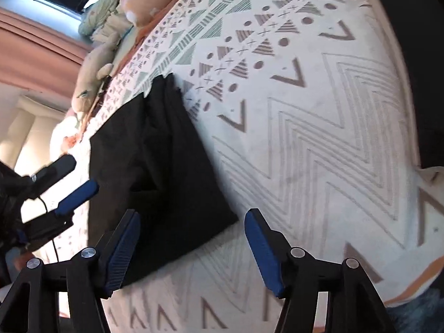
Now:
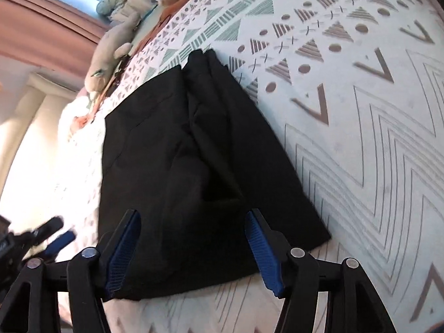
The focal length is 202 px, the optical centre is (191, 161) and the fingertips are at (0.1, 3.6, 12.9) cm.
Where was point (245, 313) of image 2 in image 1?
[193, 285]
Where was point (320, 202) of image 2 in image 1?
[233, 193]
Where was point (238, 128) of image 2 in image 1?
[177, 144]
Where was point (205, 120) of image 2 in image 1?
[153, 141]
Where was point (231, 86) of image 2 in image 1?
[179, 108]
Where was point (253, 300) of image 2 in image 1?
[198, 273]
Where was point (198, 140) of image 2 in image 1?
[145, 156]
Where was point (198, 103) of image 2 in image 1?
[150, 126]
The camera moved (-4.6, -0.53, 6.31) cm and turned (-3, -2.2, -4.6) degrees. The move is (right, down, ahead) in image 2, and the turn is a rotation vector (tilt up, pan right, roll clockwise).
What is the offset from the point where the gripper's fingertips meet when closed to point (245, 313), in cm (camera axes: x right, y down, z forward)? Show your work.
Same point in image 1: (193, 285)
Lens distortion: too large to triangulate
Estimated depth: about 13.0 cm
Right of the camera: about 4.5 cm
Down from the camera: about 12.8 cm
From the fingertips = (right, down, depth) - fingertips = (4.5, 12.8, 13.0) - (0.1, 3.6, 12.9) = (4.4, 9.2, 0.1) cm
Between the fingers? no
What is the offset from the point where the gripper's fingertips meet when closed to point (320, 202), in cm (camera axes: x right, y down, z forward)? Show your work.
Same point in image 1: (233, 193)
Lens distortion: too large to triangulate
Estimated depth: about 12.4 cm
Right of the camera: about 9.5 cm
Down from the camera: about 3.0 cm
From the fingertips = (right, down, depth) - fingertips = (9.5, 3.0, 12.4) - (0.1, 3.6, 12.9) = (9.4, -0.6, -0.5) cm
Between the fingers? no
